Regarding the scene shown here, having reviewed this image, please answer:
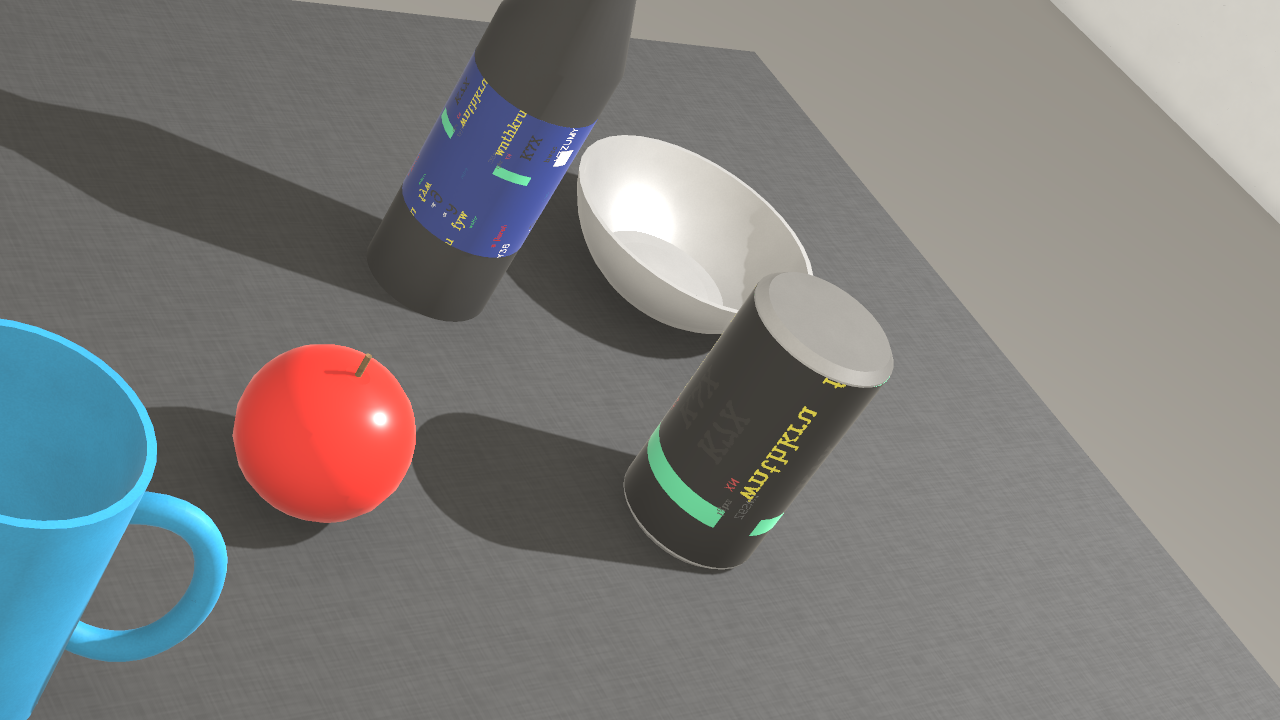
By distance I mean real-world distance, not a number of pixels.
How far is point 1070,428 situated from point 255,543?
7.681ft

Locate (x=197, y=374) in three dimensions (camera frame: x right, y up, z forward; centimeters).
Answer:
(-17.5, -0.6, 77.6)

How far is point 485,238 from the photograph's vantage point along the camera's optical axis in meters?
0.855

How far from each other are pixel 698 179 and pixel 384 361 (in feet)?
0.829

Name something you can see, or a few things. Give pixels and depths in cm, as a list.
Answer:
- bowl (679, 231): 102.7 cm

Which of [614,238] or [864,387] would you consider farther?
[614,238]

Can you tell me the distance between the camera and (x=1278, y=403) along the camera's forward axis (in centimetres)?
336.6

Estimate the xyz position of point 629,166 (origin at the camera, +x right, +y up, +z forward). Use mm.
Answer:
(-5, 100, 1010)

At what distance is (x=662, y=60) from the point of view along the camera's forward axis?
1.188 m

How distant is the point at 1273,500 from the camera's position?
3087 millimetres

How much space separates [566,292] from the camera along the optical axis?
950 mm

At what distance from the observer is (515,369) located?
883mm

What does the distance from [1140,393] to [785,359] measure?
2469 mm

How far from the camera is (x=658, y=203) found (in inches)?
40.31

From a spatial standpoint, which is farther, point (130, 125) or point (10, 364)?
point (130, 125)

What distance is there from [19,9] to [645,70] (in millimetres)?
394

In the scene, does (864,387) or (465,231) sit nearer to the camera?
(864,387)

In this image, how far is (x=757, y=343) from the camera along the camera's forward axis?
0.785m
